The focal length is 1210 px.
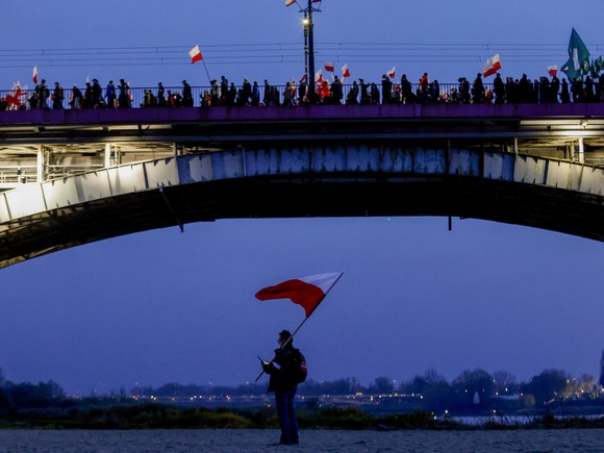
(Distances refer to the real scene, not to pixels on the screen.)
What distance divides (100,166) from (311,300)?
21385 millimetres

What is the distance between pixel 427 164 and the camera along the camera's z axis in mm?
40330

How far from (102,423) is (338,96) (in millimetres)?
13052

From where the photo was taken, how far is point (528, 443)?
2355 cm

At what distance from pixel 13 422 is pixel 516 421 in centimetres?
1669

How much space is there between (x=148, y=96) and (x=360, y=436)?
16.5 meters

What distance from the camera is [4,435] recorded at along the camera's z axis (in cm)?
2963

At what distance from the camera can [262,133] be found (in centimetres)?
3988

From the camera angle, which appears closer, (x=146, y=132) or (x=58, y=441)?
(x=58, y=441)

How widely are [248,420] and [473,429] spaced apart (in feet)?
28.0

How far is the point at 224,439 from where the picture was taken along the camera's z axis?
2701 cm

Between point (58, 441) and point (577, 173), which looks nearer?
point (58, 441)

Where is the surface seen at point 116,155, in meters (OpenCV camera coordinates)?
(-6.28, -2.39, 40.90)

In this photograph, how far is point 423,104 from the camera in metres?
39.3

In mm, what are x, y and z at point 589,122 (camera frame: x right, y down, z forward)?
(9420, -3407, 39530)

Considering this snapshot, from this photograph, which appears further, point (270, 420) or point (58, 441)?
point (270, 420)

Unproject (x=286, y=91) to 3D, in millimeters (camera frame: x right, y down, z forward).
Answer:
(-501, -4496, 40158)

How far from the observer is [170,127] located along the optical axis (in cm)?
3980

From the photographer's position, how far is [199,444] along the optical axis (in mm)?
24820

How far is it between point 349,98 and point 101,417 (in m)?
14.5

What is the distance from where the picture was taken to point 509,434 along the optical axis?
28.4 m
